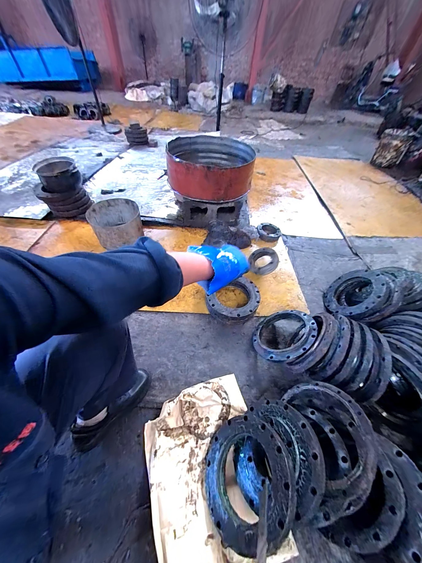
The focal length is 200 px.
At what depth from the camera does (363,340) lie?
594 millimetres

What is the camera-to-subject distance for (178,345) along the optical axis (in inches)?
30.48

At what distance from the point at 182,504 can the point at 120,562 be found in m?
0.162

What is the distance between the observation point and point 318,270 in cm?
102.8

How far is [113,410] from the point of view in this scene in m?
0.560

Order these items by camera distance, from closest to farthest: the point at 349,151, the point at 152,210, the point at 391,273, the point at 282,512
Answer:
1. the point at 282,512
2. the point at 391,273
3. the point at 152,210
4. the point at 349,151

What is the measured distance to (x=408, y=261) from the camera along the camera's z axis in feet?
3.544

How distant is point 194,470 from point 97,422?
299mm

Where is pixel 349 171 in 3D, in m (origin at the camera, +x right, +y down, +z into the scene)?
(1.209, -0.962, 1.725)

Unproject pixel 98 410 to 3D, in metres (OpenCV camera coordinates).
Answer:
(-0.297, 0.342, 0.523)

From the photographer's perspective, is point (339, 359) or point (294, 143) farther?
point (294, 143)

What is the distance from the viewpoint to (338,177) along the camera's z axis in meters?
1.647

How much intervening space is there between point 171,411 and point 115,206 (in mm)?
1023

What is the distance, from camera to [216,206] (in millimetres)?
1078

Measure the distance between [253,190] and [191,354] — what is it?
4.167ft

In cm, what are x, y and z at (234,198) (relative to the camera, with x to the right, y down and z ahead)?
(12.4, -44.0, 104.7)

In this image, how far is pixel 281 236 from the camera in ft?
3.816

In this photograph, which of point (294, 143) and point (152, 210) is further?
point (294, 143)

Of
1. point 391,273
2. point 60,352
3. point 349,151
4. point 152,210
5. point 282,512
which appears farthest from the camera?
point 349,151

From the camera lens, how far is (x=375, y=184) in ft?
5.058

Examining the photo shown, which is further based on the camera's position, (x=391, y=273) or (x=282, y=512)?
(x=391, y=273)

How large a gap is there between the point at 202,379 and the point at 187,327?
8.21 inches

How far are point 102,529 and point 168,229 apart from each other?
1.155 m
